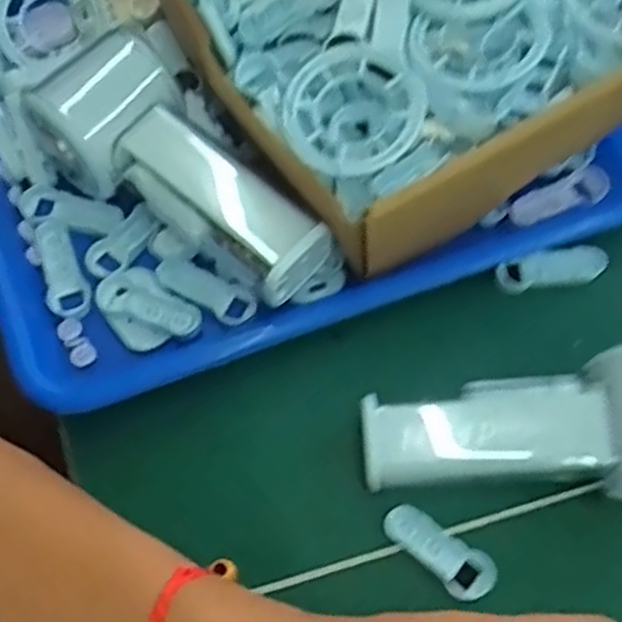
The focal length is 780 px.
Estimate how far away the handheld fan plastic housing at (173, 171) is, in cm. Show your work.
Edges: (64, 64), (290, 300)
Physical size ~ 15.1 cm
Size in pixels = sqrt((290 - 64)**2 + (300 - 64)**2) = 327 px
Distance from the camera = focal length * physical size / size in pixels = 780 * 15.1 / 327 = 36.0 cm
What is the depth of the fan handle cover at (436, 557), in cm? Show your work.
Edges: (394, 507), (488, 594)
Physical size ~ 5.5 cm
Size in pixels = sqrt((488 - 394)**2 + (594 - 507)**2) = 128 px
Distance from the camera = focal length * physical size / size in pixels = 780 * 5.5 / 128 = 33.5 cm
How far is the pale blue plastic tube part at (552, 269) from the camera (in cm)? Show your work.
Edges: (496, 280), (608, 260)
Physical size ~ 5.5 cm
Size in pixels = sqrt((608 - 496)**2 + (280 - 260)**2) = 114 px
Distance from the camera = focal length * physical size / size in pixels = 780 * 5.5 / 114 = 37.6 cm
